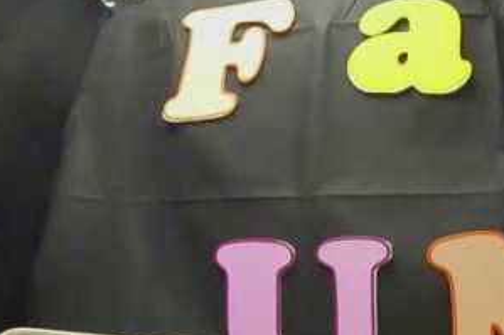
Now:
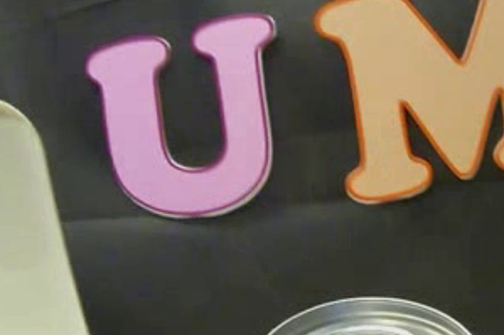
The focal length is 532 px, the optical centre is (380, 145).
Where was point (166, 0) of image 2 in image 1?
[294, 209]
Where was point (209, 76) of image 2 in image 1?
[328, 284]
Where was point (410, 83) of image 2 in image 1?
[502, 309]
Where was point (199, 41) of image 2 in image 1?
[322, 253]
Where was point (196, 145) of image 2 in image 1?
out of view
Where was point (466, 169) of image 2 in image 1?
out of view
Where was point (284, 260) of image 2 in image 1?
out of view
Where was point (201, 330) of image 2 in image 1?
out of view
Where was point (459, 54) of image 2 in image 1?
out of view
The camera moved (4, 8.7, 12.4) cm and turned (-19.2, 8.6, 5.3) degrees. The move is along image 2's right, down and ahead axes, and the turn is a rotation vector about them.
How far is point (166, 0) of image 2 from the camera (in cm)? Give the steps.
Same point in image 1: (294, 209)
Lens distortion: too large to triangulate
Depth ≈ 72.8 cm
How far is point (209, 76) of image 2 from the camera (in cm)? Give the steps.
Same point in image 1: (328, 284)
Lens distortion: too large to triangulate
Depth ≈ 72.4 cm
